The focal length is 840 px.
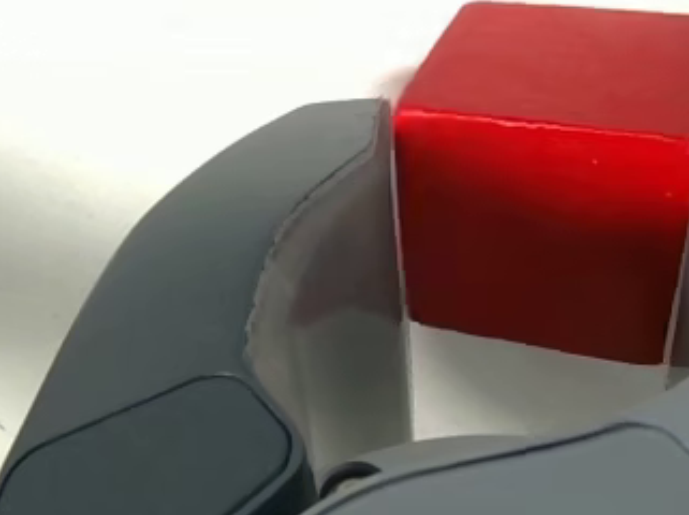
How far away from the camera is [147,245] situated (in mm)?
97

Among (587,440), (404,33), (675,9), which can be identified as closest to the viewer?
(587,440)

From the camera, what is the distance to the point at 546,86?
0.368 feet

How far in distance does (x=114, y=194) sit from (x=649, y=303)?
0.447 ft

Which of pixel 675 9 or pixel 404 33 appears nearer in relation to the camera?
pixel 675 9

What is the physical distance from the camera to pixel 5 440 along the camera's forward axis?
0.311m

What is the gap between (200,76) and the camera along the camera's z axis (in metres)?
0.172

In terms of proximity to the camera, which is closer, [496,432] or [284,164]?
[284,164]

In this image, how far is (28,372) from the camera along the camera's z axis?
27.4cm

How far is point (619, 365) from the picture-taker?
180 mm

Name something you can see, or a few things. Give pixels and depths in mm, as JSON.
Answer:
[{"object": "red cube", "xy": [556, 174], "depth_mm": 107}]

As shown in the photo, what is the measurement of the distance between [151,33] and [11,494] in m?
0.118

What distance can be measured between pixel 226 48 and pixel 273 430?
4.28 inches

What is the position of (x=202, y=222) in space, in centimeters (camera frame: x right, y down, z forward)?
(-1.6, -0.4, 9.8)

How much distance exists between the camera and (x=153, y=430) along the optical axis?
0.075 m

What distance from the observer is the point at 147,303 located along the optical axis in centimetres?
8.8

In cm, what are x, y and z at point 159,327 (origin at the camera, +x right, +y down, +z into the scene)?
(-1.8, 0.7, 8.5)
